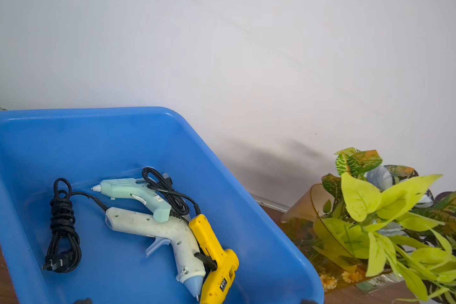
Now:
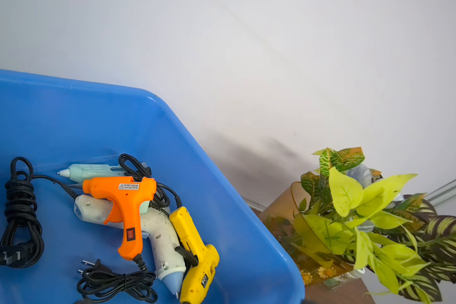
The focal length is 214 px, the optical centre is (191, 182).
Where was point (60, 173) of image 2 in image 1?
[93, 188]
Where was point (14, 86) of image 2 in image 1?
[52, 121]
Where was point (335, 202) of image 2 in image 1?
[349, 208]
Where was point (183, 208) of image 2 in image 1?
[202, 215]
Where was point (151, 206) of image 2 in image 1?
[171, 215]
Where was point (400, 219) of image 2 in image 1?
[430, 222]
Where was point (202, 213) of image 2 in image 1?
[221, 219]
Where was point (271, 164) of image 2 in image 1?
[293, 165]
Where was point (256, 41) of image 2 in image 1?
[265, 49]
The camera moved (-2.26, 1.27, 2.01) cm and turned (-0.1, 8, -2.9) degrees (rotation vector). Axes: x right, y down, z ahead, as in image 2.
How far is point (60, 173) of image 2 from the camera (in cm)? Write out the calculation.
Same point in image 1: (93, 188)
Lens distortion: small
Corrected for the turn = (93, 188) rotated by (0.1, -8, 2.9) degrees = (54, 182)
Parallax in y = 182 − 173 = 9 px, too small to triangulate
Depth ≈ 32.5 cm
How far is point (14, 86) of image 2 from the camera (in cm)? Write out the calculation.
Same point in image 1: (52, 121)
Lens distortion: small, but non-square pixels can throw off triangulation
Depth ≈ 23.8 cm
